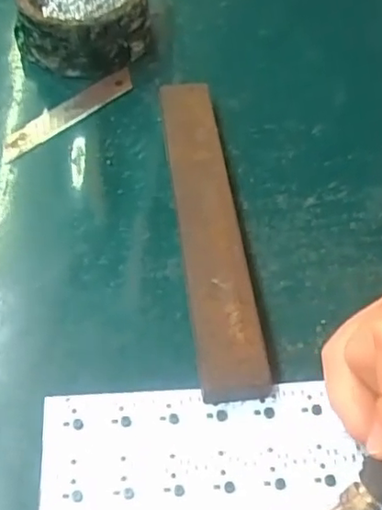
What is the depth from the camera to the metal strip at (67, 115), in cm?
37.7
